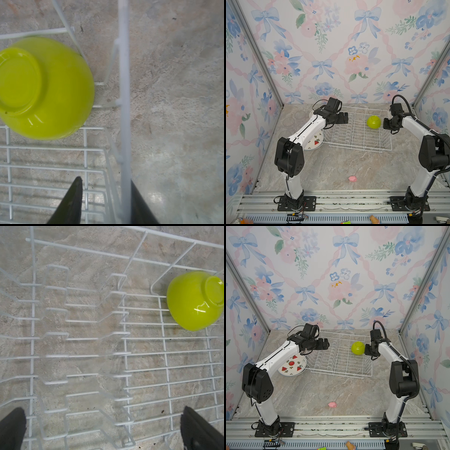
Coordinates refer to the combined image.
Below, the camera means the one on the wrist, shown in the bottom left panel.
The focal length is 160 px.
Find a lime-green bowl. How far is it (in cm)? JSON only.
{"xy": [193, 301], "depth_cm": 26.7}
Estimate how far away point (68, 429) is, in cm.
24.9
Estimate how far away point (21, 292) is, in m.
0.26
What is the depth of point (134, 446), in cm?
27.3
